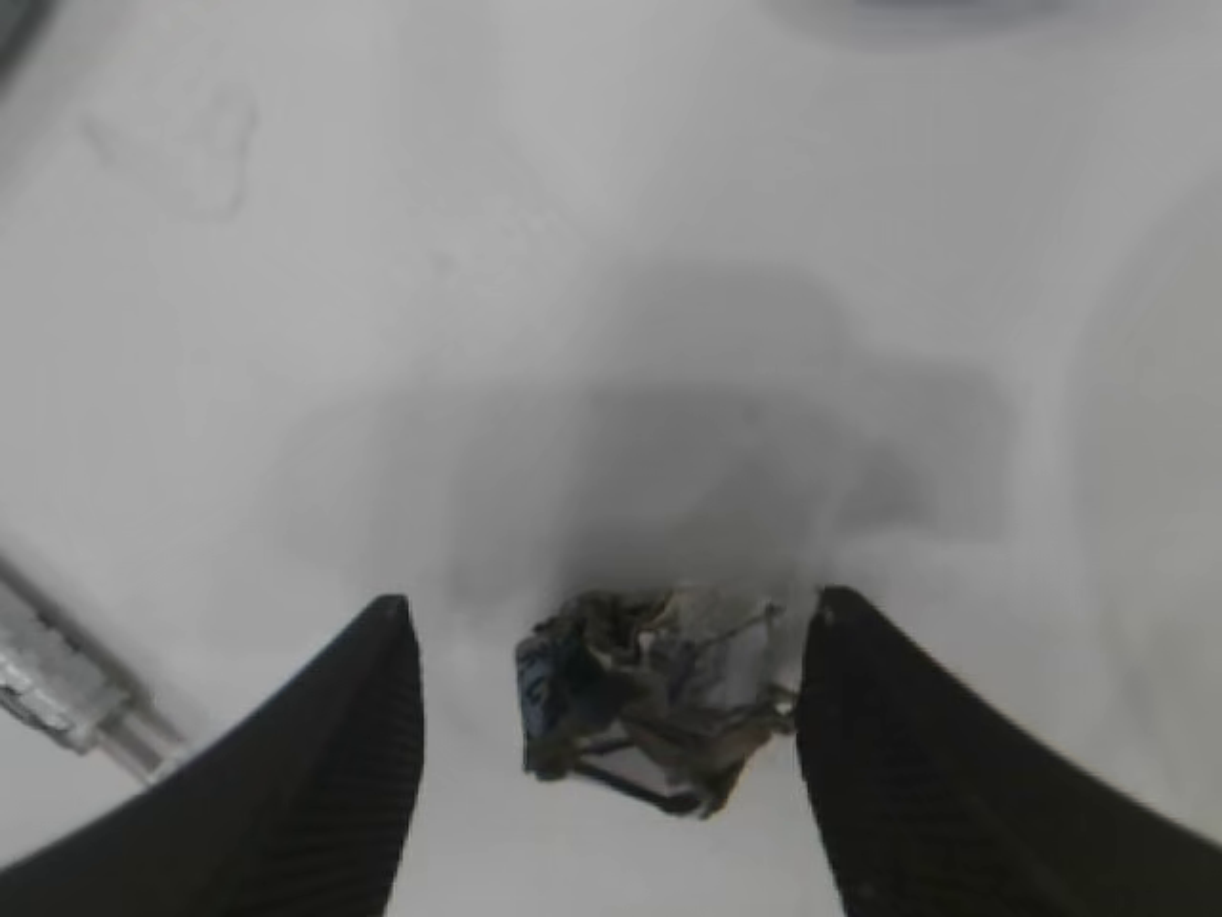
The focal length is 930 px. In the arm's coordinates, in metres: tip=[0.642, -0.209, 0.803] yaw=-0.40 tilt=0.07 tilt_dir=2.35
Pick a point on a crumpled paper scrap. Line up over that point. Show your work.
Crumpled paper scrap: pixel (650, 698)
Where the gripper would land: (605, 620)
Error right in the image ≈ 0.006 m
Error up in the image ≈ -0.005 m
Image right, in the arm's axes = (cos(yaw), sin(yaw)) = (cos(-0.40), sin(-0.40)) = (0.921, -0.389)
Image up, in the arm's axes = (-sin(yaw), cos(yaw)) = (0.389, 0.921)
Move = error right × image right + error up × image up = 0.006 × (0.921, -0.389) + (-0.005) × (0.389, 0.921) = (0.004, -0.007) m
Goal = tip + move = (0.642, -0.209) + (0.004, -0.007) = (0.646, -0.216) m
Distance to move = √(0.004² + (-0.007)²) = 0.008 m
Lined up to begin with (within 0.02 m)? 0.008 < 0.02, so yes
